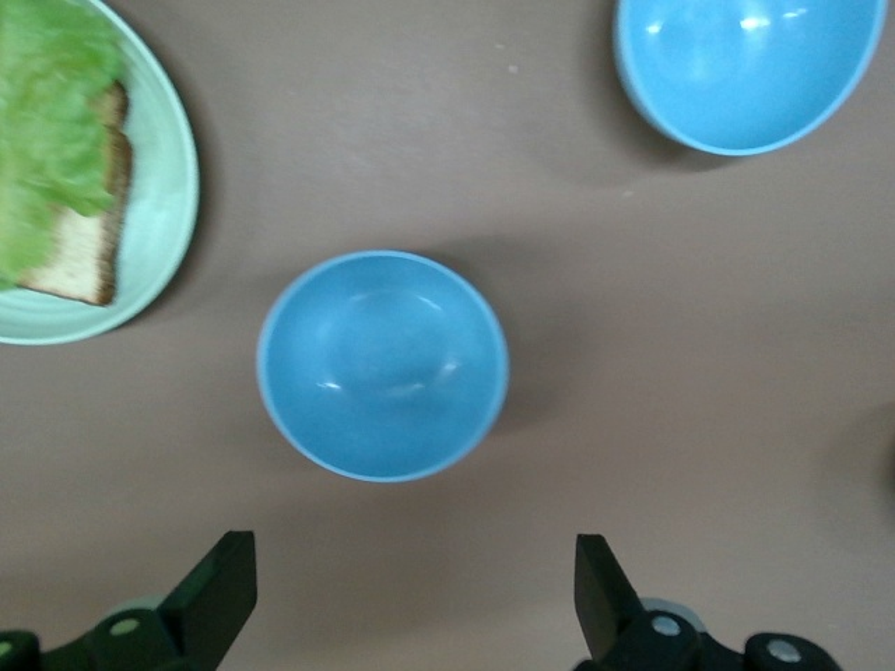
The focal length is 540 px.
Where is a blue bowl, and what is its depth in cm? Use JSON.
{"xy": [383, 362], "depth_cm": 33.9}
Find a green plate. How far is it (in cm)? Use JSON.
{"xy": [162, 203], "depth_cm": 31.0}
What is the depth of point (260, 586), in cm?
38.8
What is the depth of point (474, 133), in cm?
32.1
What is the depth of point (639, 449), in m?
0.38
